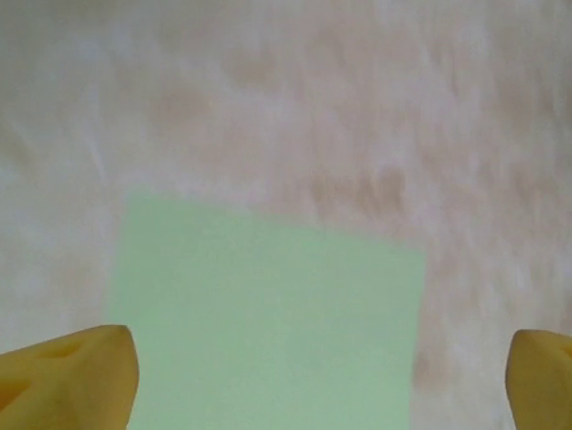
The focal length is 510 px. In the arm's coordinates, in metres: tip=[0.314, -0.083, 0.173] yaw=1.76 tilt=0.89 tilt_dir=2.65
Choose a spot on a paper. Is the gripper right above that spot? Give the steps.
Paper: pixel (268, 351)
Where the gripper would land: (98, 305)
Gap right in the picture ≈ 0.086 m
Gap up in the picture ≈ -0.026 m
Picture right, in the arm's axes = (cos(yaw), sin(yaw)) = (cos(1.76), sin(1.76)) = (-0.188, 0.982)
Picture up, in the arm's axes = (-sin(yaw), cos(yaw)) = (-0.982, -0.188)
Move = gap right × picture right + gap up × picture up = 0.086 × (-0.188, 0.982) + (-0.026) × (-0.982, -0.188) = (0.009, 0.089) m
Goal = tip + move = (0.314, -0.083) + (0.009, 0.089) = (0.323, 0.006) m
Length of the move = √(0.009² + 0.089²) = 0.089 m
Lined up (within 0.02 m)? 0.089 ≥ 0.02, so no
